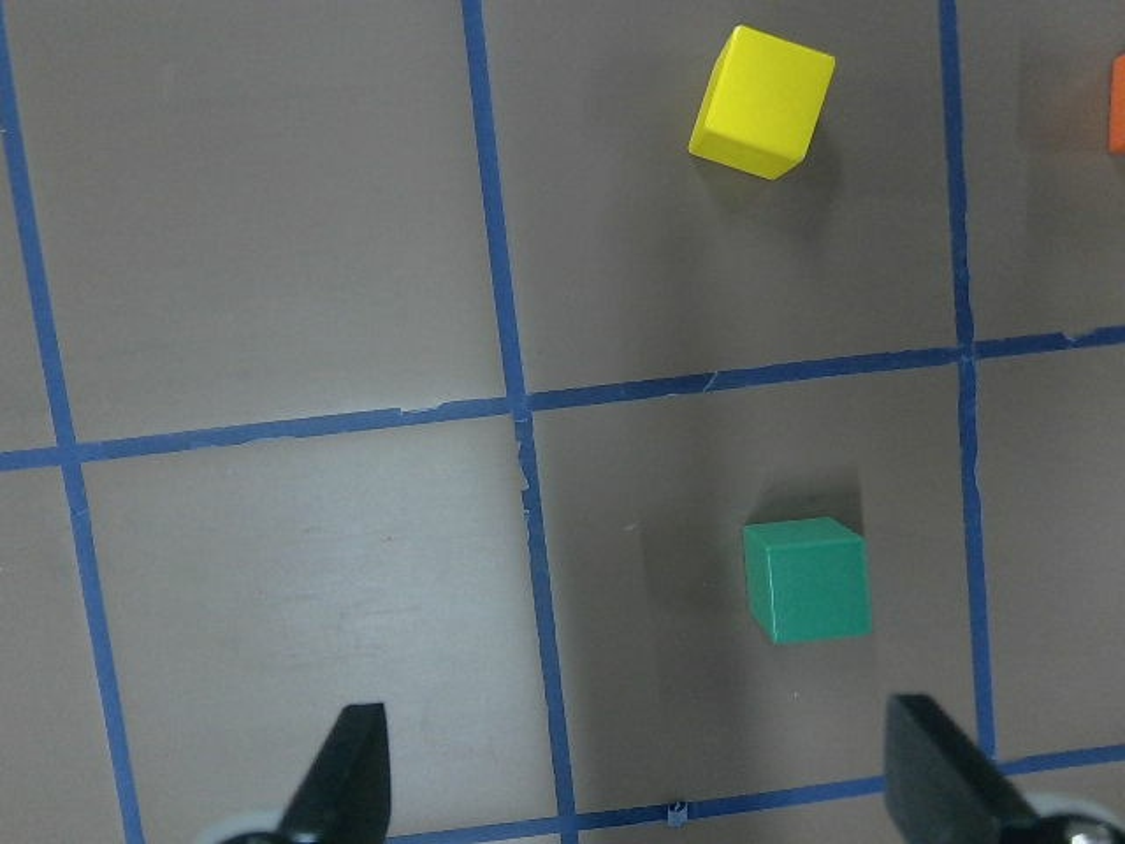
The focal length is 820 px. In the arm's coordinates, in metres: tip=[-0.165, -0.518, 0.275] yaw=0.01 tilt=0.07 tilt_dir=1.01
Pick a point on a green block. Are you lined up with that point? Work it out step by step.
Green block: pixel (805, 567)
Going straight down, the gripper lands at: (576, 503)
Error right in the picture: about 0.109 m
Error up in the picture: about -0.027 m
Picture right, in the arm's axes = (cos(yaw), sin(yaw)) = (cos(0.01), sin(0.01)) = (1.000, 0.010)
Picture up, in the arm's axes = (-sin(yaw), cos(yaw)) = (-0.010, 1.000)
Move = error right * picture right + error up * picture up = 0.109 * (1.000, 0.010) + (-0.027) * (-0.010, 1.000) = (0.109, -0.026) m
Target = tip + move = (-0.165, -0.518) + (0.109, -0.026) = (-0.056, -0.544) m
Distance to move = sqrt(0.109^2 + (-0.026)^2) = 0.112 m
Lined up (within 0.02 m)? 0.112 >= 0.02, so no
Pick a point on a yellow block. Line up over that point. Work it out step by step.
Yellow block: pixel (763, 101)
Going straight down, the gripper lands at: (576, 503)
Error right in the picture: about 0.089 m
Error up in the picture: about 0.192 m
Picture right, in the arm's axes = (cos(yaw), sin(yaw)) = (cos(0.01), sin(0.01)) = (1.000, 0.010)
Picture up, in the arm's axes = (-sin(yaw), cos(yaw)) = (-0.010, 1.000)
Move = error right * picture right + error up * picture up = 0.089 * (1.000, 0.010) + 0.192 * (-0.010, 1.000) = (0.087, 0.193) m
Target = tip + move = (-0.165, -0.518) + (0.087, 0.193) = (-0.078, -0.325) m
Distance to move = sqrt(0.087^2 + 0.193^2) = 0.212 m
Lined up to begin with (within 0.02 m)? 0.212 >= 0.02, so no
